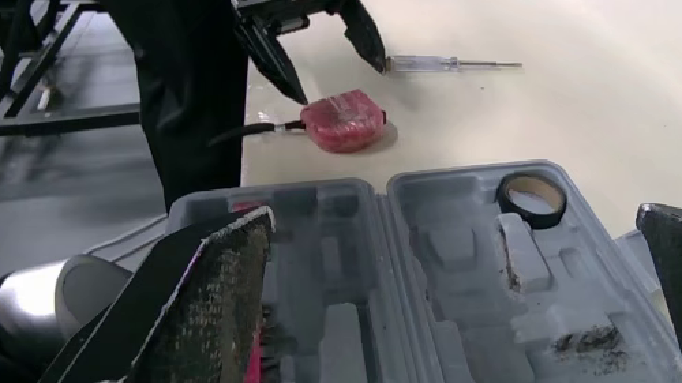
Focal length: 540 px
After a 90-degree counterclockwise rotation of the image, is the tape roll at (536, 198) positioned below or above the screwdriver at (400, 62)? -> above
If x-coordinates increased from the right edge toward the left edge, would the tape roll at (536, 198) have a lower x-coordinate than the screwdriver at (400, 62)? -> yes
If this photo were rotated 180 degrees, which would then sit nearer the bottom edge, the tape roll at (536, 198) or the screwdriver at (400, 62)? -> the screwdriver
